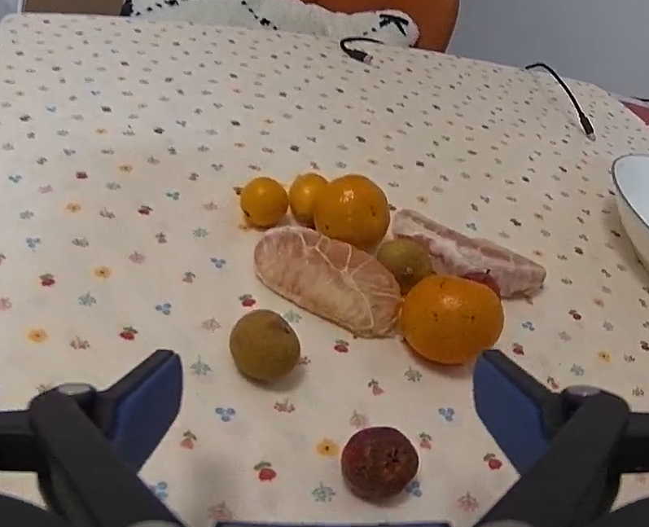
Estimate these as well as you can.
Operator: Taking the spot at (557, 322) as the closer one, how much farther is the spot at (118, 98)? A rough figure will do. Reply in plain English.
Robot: By about 9 cm.
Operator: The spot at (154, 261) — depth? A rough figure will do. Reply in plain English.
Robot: Looks like 28 cm.
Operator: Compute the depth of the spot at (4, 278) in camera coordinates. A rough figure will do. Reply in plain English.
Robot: Its depth is about 24 cm.
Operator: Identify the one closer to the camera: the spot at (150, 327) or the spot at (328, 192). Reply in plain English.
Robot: It looks like the spot at (150, 327) is nearer.
